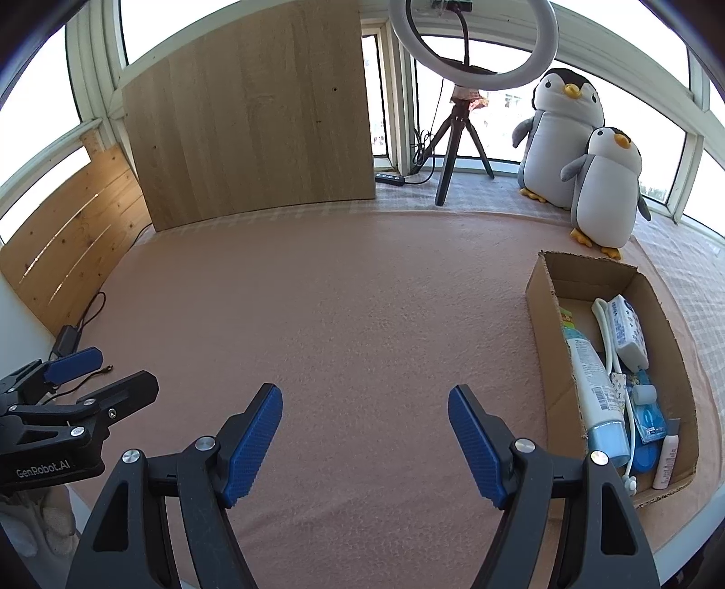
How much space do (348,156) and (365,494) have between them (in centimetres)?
45.5

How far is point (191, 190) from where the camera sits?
1.487 ft

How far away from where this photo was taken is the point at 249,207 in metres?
0.478

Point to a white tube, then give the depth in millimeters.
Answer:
(594, 389), 149 millimeters

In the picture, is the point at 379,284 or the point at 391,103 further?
the point at 391,103

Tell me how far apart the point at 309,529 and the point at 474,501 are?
0.418ft

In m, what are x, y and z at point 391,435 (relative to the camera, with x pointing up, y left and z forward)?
(-0.098, -0.022, 0.211)

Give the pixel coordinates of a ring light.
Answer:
[471,41]

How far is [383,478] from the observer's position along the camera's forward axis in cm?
18.9

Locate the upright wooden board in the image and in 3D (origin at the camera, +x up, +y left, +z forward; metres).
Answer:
(254,132), at (0.315, 0.188, 0.380)

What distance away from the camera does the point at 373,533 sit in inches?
6.32

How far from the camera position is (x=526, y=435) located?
190 millimetres

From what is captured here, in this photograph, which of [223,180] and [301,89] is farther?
[223,180]

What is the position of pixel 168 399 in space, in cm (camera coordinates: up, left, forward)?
(-9.5, 21.9, 24.7)

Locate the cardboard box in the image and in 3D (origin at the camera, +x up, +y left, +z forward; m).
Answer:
(543, 344), at (-0.027, -0.169, 0.222)

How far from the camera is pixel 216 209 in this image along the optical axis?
482 mm

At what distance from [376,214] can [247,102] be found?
1.009ft

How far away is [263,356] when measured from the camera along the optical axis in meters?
0.276

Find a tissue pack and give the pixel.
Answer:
(627,333)

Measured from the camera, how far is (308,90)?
332mm

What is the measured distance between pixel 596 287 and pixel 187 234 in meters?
0.691

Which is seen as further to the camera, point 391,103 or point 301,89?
point 391,103
